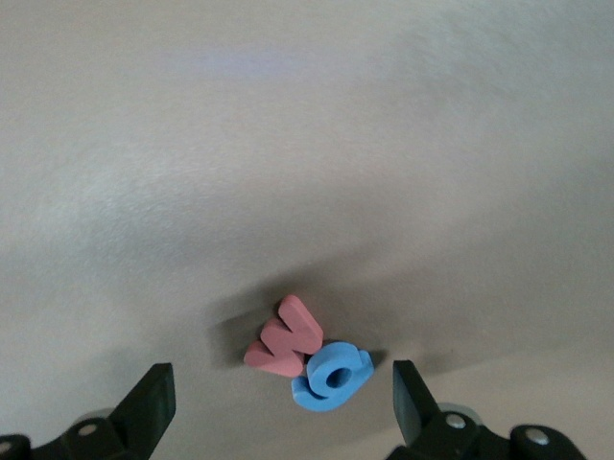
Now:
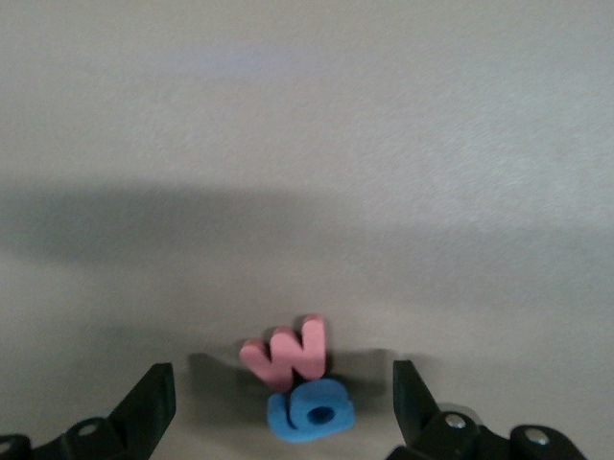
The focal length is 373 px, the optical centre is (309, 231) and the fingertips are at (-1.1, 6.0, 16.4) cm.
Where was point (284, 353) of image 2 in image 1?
[279, 342]
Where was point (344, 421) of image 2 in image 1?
[363, 375]
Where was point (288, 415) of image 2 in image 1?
[310, 389]
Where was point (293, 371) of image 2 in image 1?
[296, 353]
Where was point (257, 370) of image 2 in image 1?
[266, 367]
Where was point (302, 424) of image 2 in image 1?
[325, 391]
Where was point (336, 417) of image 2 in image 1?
[353, 375]
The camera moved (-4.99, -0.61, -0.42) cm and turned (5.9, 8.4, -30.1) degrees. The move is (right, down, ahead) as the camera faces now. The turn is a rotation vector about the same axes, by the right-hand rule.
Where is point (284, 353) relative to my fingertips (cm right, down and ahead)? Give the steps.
Same point in image 1: (279, 342)
Lens distortion: small
Corrected for the turn = (279, 342) rotated by (-5.9, -8.4, 30.1) degrees = (157, 341)
Shift in x = 157 - 284 = -127 px
Pixels from centre = 157 - 309 = -152 px
Depth = (focal length × move right - pixels from centre × move ahead) / shift = (373 × (-4.99) - (-152) × (-0.42)) / (-127) = (-1861.27 - 63.84) / (-127) = -1925.11 / (-127) = 15.2 cm
Right of the camera = (x - centre x) × depth / focal length = (284 - 309) × 15.2 / 373 = -1.0 cm
Down from the camera = (y - centre y) × depth / focal length = (353 - 231) × 15.2 / 373 = 5.0 cm
Offset = (right, down, depth) - fingertips = (-1.0, 5.0, 15.2) - (-1.1, 6.0, 16.4) = (0.1, -1.0, -1.2) cm
Between the fingers? maybe
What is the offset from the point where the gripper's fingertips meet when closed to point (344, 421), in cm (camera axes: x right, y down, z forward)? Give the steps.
Same point in image 1: (363, 375)
Lens distortion: small
Corrected for the turn = (363, 375) rotated by (-5.9, -8.4, 30.1) degrees = (218, 414)
Shift in x = 218 - 344 = -126 px
Pixels from centre = 218 - 309 = -91 px
Depth = (focal length × move right - pixels from centre × move ahead) / shift = (373 × (-4.99) - (-91) × (-0.42)) / (-126) = (-1861.27 - 38.22) / (-126) = -1899.49 / (-126) = 15.1 cm
Right of the camera = (x - centre x) × depth / focal length = (344 - 309) × 15.1 / 373 = 1.4 cm
Down from the camera = (y - centre y) × depth / focal length = (421 - 231) × 15.1 / 373 = 7.7 cm
Offset = (right, down, depth) - fingertips = (1.4, 7.7, 15.1) - (-1.1, 6.0, 16.4) = (2.5, 1.7, -1.3) cm
Between the fingers? maybe
